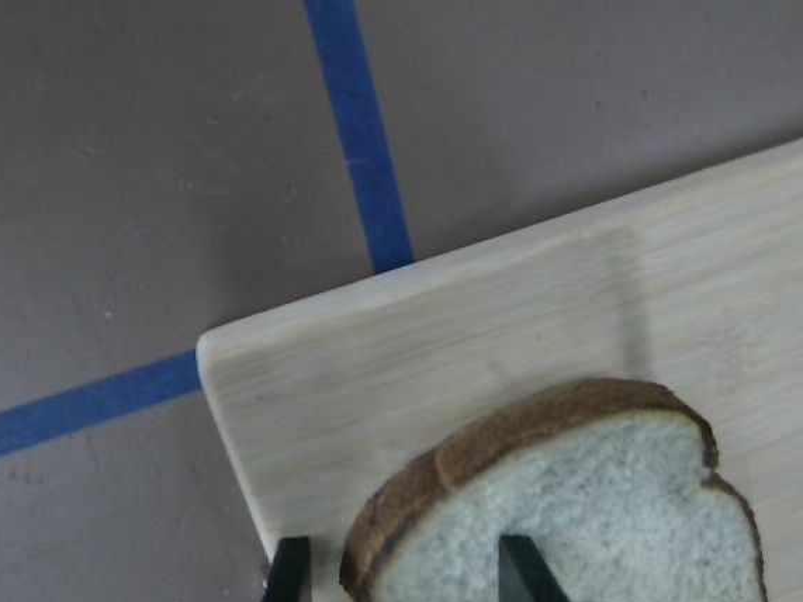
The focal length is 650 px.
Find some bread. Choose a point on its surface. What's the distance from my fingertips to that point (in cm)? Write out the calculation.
Where the fingertips would meet: pixel (403, 573), depth ≈ 16.0 cm
Bread: pixel (595, 467), depth ≈ 14.6 cm
Forward = object depth - fingertip depth = 14.6 - 16.0 = -1.4 cm
Right of the fingertips ≈ 4.2 cm
Down from the fingertips ≈ -2.9 cm
Total distance = √(forward² + right² + down²) = √((-1.4)² + 4.2² + (-2.9)²) = 5.3 cm
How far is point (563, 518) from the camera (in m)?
0.15
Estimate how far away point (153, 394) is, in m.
0.15
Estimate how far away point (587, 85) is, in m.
0.15
